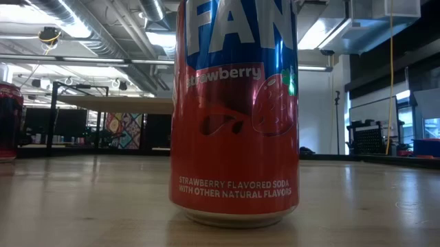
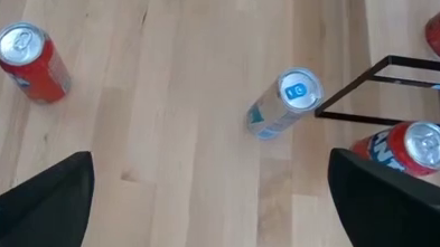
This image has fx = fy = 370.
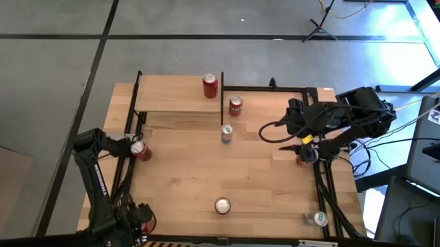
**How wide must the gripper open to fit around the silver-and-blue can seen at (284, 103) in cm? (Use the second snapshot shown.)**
5.0 centimeters

